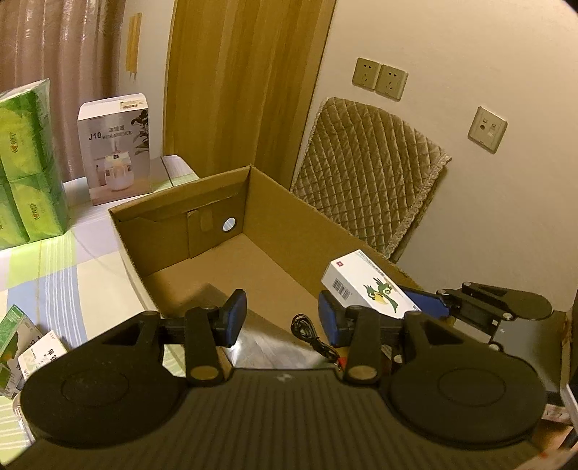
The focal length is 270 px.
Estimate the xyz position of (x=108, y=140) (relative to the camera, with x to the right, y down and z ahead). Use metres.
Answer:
(-0.303, -0.157, 0.376)

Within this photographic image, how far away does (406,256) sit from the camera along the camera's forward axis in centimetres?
76.3

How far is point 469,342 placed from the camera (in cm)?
6.4

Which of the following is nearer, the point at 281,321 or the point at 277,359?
the point at 277,359

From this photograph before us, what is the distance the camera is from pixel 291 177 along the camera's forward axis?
1.019m

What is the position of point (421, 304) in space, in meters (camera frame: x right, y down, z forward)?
(0.110, 0.059, 0.190)

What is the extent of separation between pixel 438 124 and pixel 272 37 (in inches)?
19.45

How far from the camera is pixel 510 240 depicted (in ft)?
1.661

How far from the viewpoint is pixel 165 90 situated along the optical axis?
1.701ft

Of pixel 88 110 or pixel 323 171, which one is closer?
pixel 88 110

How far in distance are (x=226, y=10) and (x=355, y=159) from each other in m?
0.528

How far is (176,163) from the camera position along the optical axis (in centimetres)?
59.8

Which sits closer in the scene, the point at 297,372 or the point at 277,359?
the point at 297,372

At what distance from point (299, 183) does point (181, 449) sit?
87.7 cm

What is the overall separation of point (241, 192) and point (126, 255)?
212 mm

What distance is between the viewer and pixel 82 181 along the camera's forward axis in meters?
0.478

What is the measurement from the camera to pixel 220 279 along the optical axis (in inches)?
14.78

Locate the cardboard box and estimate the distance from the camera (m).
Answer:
[275,217], 0.382 m
